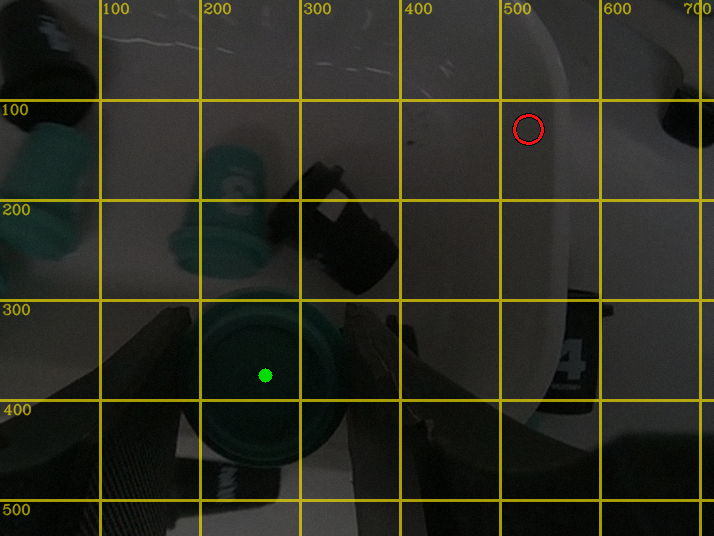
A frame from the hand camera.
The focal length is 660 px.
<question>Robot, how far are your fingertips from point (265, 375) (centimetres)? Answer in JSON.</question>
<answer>{"value_cm": 2.2}</answer>
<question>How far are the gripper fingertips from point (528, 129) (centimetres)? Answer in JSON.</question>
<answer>{"value_cm": 13.0}</answer>
